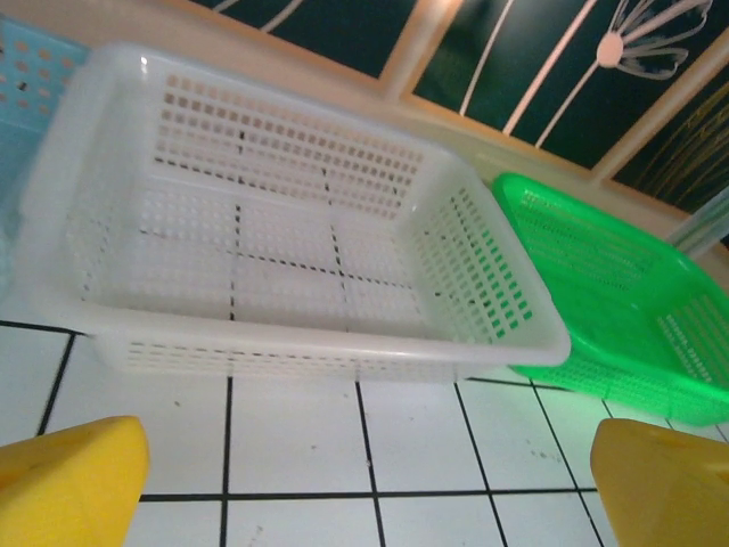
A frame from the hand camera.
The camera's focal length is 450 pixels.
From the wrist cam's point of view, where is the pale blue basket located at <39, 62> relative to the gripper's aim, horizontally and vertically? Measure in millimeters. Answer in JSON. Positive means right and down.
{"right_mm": -250, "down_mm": -67}
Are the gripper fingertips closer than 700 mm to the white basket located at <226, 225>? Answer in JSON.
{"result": true}
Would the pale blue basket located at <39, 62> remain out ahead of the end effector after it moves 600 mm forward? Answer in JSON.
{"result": false}
